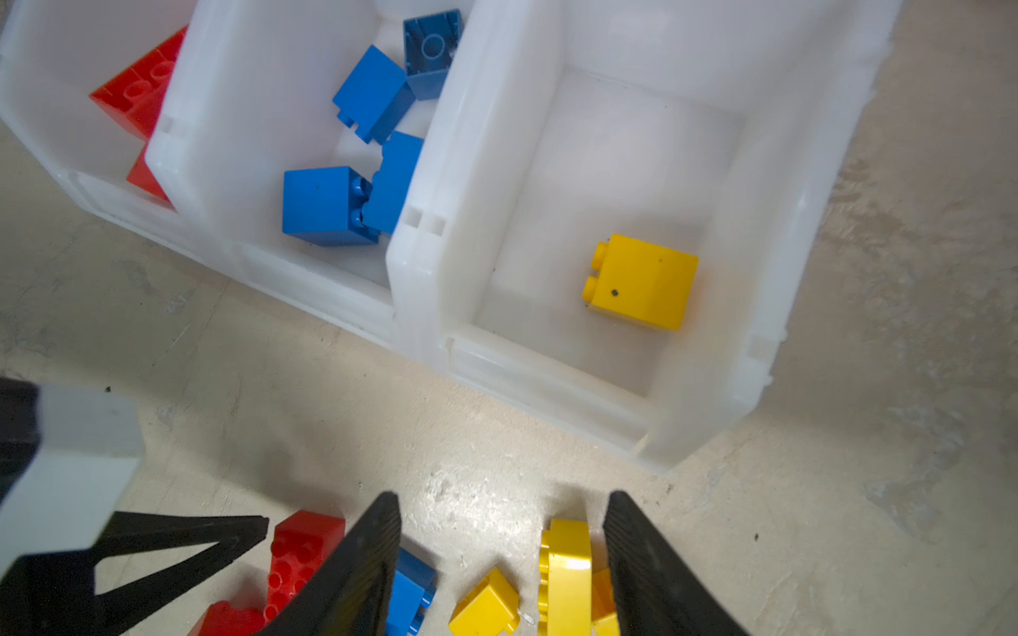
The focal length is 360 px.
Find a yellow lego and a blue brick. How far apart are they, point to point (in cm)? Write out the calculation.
Yellow lego: pixel (641, 285), depth ≈ 15.8 cm
Blue brick: pixel (326, 195), depth ≈ 18.7 cm
Difference in the image plane ≈ 16.0 cm
Depth difference = 18.7 − 15.8 = 2.9 cm
Total distance = √(difference in the image plane² + depth difference²) = √(16.0² + 2.9²) = 16.3 cm
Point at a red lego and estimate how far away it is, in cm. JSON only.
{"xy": [309, 535], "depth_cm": 19.7}
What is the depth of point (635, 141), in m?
0.192
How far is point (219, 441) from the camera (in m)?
0.232
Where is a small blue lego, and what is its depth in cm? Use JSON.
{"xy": [373, 98], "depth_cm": 20.5}
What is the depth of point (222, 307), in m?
0.237
